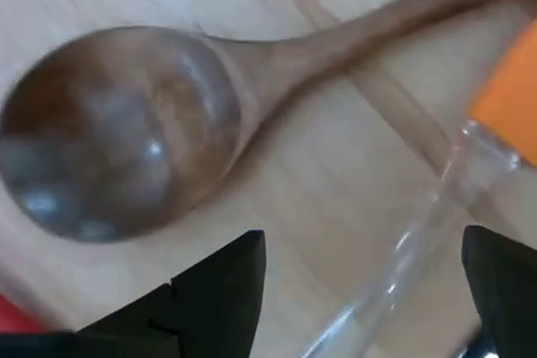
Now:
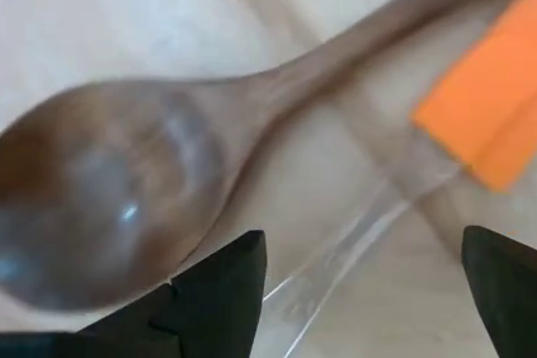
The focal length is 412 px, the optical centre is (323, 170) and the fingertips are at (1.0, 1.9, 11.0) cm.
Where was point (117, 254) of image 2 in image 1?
[140, 190]
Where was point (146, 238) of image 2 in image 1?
[167, 178]
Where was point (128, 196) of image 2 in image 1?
[150, 139]
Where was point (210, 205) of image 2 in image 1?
[226, 158]
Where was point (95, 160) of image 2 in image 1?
[120, 102]
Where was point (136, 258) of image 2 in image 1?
[157, 195]
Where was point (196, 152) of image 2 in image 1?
[216, 106]
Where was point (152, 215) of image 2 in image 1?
[172, 158]
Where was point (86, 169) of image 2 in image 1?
[111, 110]
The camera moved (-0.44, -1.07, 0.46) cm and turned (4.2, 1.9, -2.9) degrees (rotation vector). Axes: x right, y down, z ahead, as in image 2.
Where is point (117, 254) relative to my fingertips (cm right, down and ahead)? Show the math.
Match in image 1: (140, 190)
Lens distortion: small
Corrected for the turn = (140, 190) rotated by (-4.2, -1.9, 2.9) degrees = (121, 211)
Disparity in y = 211 − 254 = -43 px
Pixels from centre = 211 − 170 = 41 px
Depth = (focal length × move down − pixels from centre × move ahead) / disparity = (412 × (-1.07) − 41 × 0.46) / (-43) = (-440.84 − 18.86) / (-43) = -459.7 / (-43) = 10.7 cm
Right of the camera = (x − centre x) × depth / focal length = (117 − 323) × 10.7 / 412 = -5.3 cm
Down from the camera = (y − centre y) × depth / focal length = (254 − 170) × 10.7 / 412 = 2.2 cm
Offset = (right, down, depth) − fingertips = (-5.3, 2.2, 10.7) − (1.0, 1.9, 11.0) = (-6.3, 0.3, -0.3) cm
Between the fingers? no
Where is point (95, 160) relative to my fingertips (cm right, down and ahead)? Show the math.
Match in image 1: (120, 102)
Lens distortion: small
Corrected for the turn = (120, 102) rotated by (-4.2, -1.9, 2.9) degrees = (108, 121)
Disparity in y = 121 − 160 = -39 px
Pixels from centre = 121 − 170 = -49 px
Depth = (focal length × move down − pixels from centre × move ahead) / disparity = (412 × (-1.07) − (-49) × 0.46) / (-39) = (-440.84 − (-22.54)) / (-39) = -418.3 / (-39) = 10.7 cm
Right of the camera = (x − centre x) × depth / focal length = (95 − 323) × 10.7 / 412 = -5.9 cm
Down from the camera = (y − centre y) × depth / focal length = (160 − 170) × 10.7 / 412 = -0.3 cm
Offset = (right, down, depth) − fingertips = (-5.9, -0.3, 10.7) − (1.0, 1.9, 11.0) = (-6.9, -2.2, -0.3) cm
Between the fingers? no
